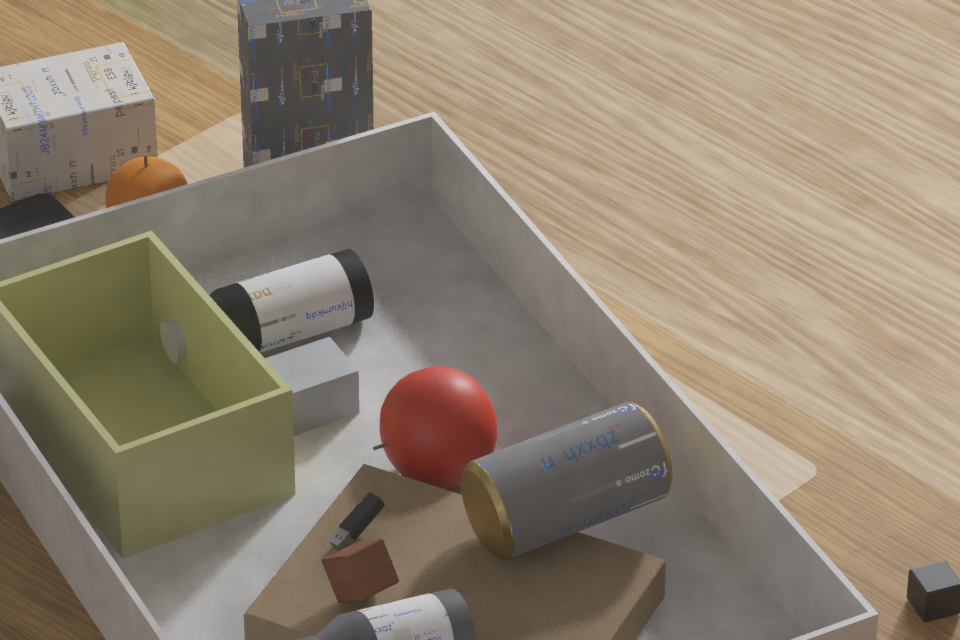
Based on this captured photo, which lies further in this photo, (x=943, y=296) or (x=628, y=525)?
(x=943, y=296)

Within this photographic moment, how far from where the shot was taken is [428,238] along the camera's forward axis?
3010mm

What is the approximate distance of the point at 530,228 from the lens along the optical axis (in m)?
2.90

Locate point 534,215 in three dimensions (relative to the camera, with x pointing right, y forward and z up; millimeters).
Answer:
(59, 4608, 114)

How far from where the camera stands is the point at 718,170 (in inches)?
184.04

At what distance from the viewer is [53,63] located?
3072 millimetres

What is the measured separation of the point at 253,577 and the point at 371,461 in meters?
0.14

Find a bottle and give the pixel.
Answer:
(289, 303)

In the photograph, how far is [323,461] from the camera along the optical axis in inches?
110.80

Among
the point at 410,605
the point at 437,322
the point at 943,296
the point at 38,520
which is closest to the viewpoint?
the point at 410,605

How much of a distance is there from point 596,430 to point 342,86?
421 millimetres

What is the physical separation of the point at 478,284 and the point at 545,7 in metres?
1.99

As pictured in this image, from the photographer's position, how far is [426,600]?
2.58 m

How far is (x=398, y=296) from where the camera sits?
9.699ft

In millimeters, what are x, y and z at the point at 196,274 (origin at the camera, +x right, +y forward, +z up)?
(-199, 2976, 32)

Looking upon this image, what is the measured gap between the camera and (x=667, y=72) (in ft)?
15.83

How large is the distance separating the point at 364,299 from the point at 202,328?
0.434 feet

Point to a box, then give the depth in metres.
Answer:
(72, 120), 3.024 metres

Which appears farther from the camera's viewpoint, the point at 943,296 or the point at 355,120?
the point at 943,296
